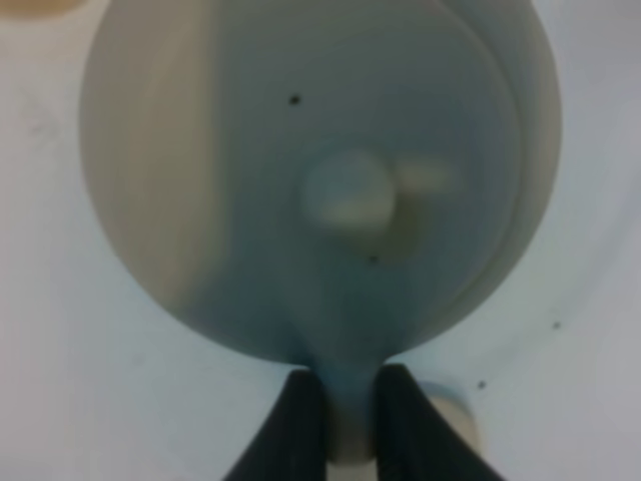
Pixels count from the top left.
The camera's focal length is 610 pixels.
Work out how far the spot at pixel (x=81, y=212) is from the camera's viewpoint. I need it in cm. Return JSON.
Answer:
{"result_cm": 25.5}
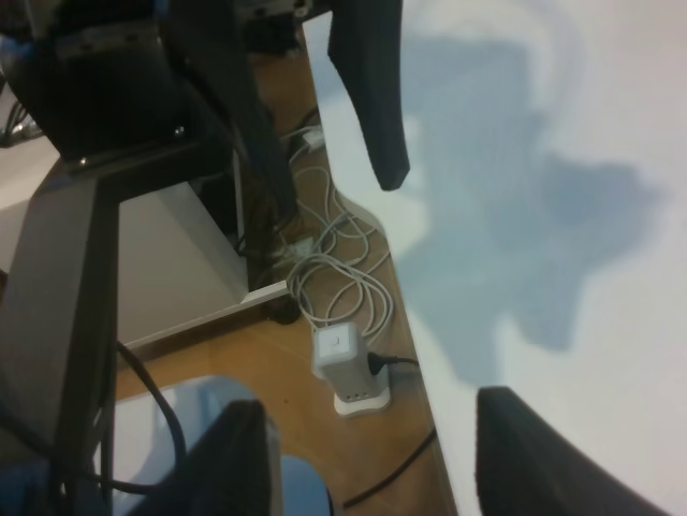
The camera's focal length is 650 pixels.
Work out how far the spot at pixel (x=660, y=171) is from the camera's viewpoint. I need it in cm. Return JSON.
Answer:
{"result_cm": 35.1}
